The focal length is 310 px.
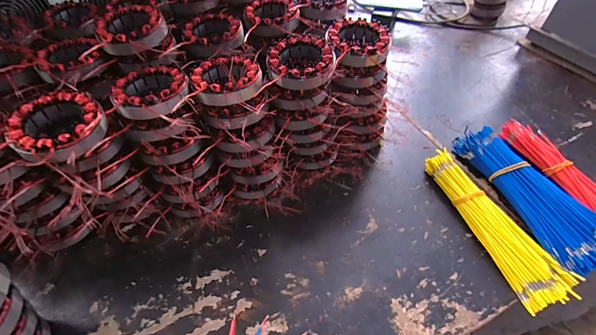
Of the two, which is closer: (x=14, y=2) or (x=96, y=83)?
(x=96, y=83)

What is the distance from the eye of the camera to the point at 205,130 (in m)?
0.411

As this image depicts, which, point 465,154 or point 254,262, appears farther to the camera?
point 465,154

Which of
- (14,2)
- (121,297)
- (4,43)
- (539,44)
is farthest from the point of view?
(539,44)

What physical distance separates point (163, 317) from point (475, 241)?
0.415 metres

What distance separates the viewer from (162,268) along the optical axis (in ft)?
1.343

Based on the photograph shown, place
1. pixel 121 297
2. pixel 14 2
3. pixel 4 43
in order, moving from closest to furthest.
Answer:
pixel 121 297 < pixel 4 43 < pixel 14 2

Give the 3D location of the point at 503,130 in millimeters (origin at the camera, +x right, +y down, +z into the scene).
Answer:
(367, -65, 554)

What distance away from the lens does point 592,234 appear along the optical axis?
1.298ft

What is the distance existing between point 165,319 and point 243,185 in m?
0.194

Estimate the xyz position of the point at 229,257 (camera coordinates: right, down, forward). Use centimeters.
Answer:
(-9.2, 12.2, 41.8)

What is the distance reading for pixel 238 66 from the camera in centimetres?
40.6

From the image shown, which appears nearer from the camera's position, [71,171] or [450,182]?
[71,171]

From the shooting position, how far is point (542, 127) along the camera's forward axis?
582 millimetres

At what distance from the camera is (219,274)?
0.401m

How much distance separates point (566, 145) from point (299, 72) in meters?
0.503

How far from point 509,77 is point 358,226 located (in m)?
0.542

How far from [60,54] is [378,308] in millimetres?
535

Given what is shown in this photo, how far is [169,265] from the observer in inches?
16.24

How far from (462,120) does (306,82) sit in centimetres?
36.5

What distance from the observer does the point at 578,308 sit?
0.903m

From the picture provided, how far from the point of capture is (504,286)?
1.258 feet

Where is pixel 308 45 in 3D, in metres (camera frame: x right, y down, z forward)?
(0.015, -0.165, 0.418)
